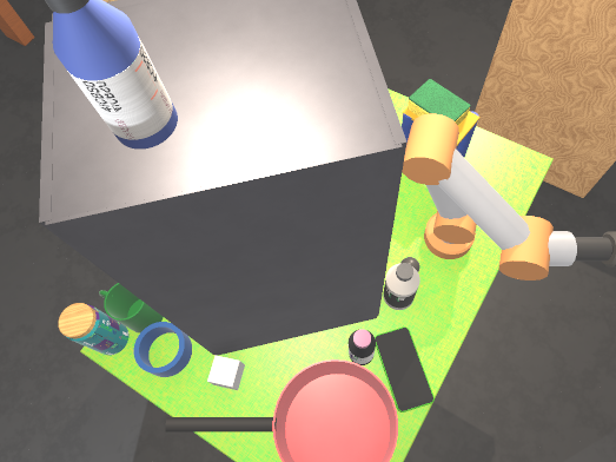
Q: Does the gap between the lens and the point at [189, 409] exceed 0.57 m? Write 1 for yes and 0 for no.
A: 1
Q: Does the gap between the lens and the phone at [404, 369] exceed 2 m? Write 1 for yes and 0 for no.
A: 0
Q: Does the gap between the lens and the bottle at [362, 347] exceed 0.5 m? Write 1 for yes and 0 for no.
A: 1
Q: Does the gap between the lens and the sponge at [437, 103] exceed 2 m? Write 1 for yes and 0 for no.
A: 0
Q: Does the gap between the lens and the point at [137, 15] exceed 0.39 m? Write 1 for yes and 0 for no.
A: 1
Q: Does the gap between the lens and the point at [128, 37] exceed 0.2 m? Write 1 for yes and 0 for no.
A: 1
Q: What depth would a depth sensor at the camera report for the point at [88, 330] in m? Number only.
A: 0.852
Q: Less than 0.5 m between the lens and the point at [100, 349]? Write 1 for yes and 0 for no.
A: 0
